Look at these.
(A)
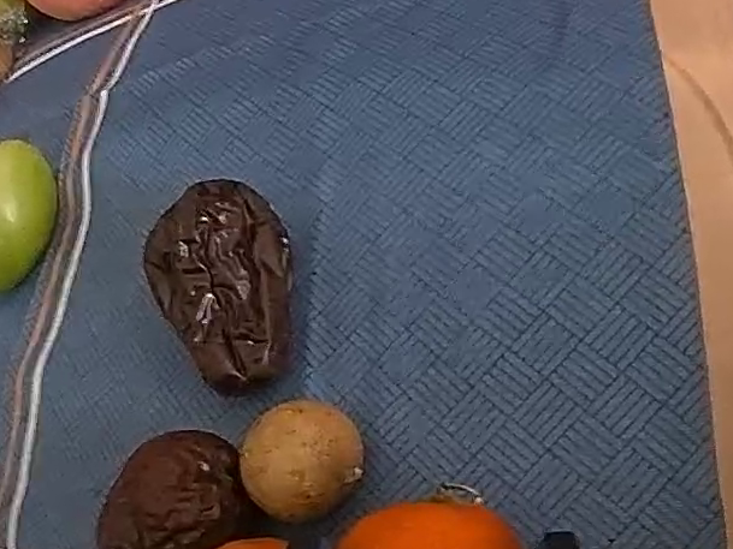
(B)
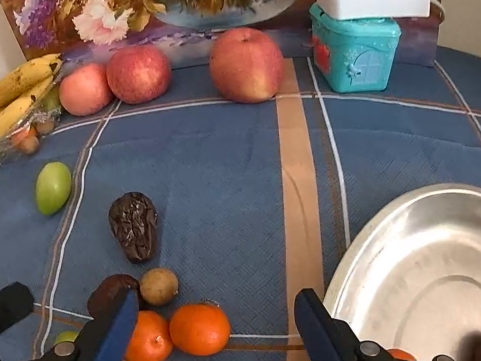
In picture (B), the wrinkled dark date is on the left.
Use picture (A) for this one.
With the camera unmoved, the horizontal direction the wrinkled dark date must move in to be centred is right.
